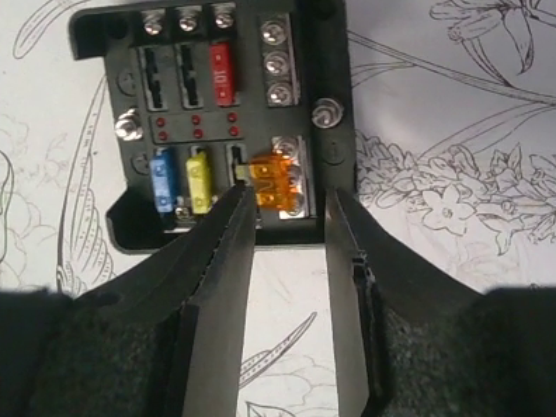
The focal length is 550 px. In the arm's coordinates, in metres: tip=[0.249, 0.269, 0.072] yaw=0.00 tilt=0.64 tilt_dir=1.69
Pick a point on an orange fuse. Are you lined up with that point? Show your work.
Orange fuse: pixel (280, 181)
Going straight down, the gripper lands at: (292, 159)
Offset right in the picture ≈ -0.004 m
Offset up in the picture ≈ -0.008 m
Picture right, in the arm's axes = (cos(yaw), sin(yaw)) = (cos(0.00), sin(0.00)) = (1.000, 0.000)
Picture up, in the arm's axes = (-sin(yaw), cos(yaw)) = (0.000, 1.000)
Move = offset right × picture right + offset up × picture up = -0.004 × (1.000, 0.000) + (-0.008) × (0.000, 1.000) = (-0.004, -0.008) m
Target = tip + move = (0.249, 0.269) + (-0.004, -0.008) = (0.245, 0.261) m
Length of the move = √((-0.004)² + (-0.008)²) = 0.009 m
Lined up (within 0.02 m)? 0.009 < 0.02, so yes
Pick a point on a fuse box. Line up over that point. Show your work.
Fuse box: pixel (215, 115)
Going straight down, the gripper lands at: (292, 159)
Offset right in the picture ≈ -0.026 m
Offset up in the picture ≈ 0.015 m
Picture right, in the arm's axes = (cos(yaw), sin(yaw)) = (cos(0.00), sin(0.00)) = (1.000, 0.000)
Picture up, in the arm's axes = (-sin(yaw), cos(yaw)) = (0.000, 1.000)
Move = offset right × picture right + offset up × picture up = -0.026 × (1.000, 0.000) + 0.015 × (0.000, 1.000) = (-0.026, 0.015) m
Target = tip + move = (0.249, 0.269) + (-0.026, 0.015) = (0.223, 0.284) m
Length of the move = √((-0.026)² + 0.015²) = 0.030 m
Lined up before the move (within 0.02 m)? 0.030 ≥ 0.02, so no
